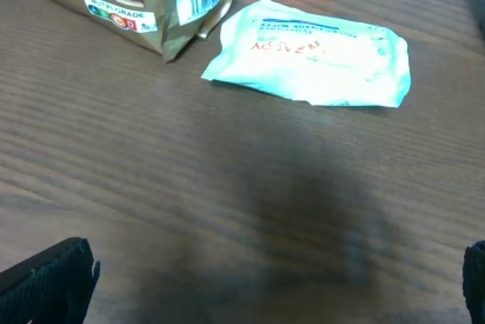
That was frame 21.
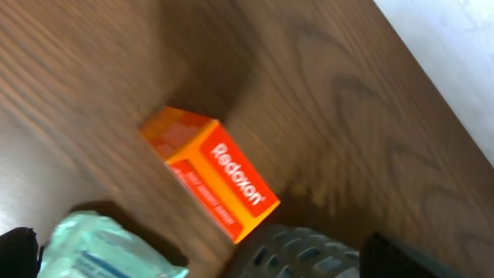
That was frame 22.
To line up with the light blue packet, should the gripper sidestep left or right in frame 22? left
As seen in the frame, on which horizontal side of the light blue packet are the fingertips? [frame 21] left
